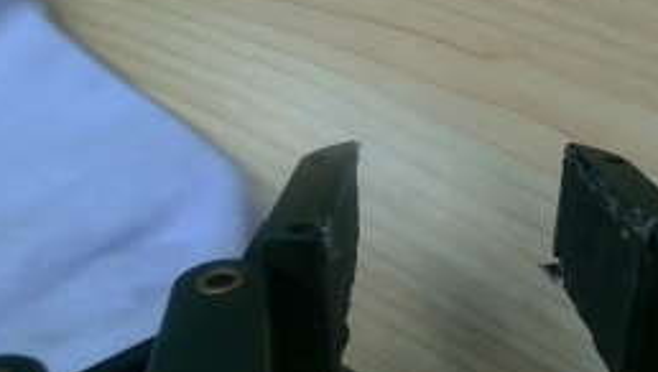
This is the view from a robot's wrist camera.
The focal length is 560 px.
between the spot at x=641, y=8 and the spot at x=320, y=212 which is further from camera the spot at x=641, y=8
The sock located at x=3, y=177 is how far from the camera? 16.4 cm
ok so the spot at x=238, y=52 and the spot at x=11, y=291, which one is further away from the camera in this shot the spot at x=238, y=52
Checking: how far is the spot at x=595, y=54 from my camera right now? 15.4 cm
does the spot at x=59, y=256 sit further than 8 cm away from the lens yes
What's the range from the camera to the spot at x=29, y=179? 16.2 cm
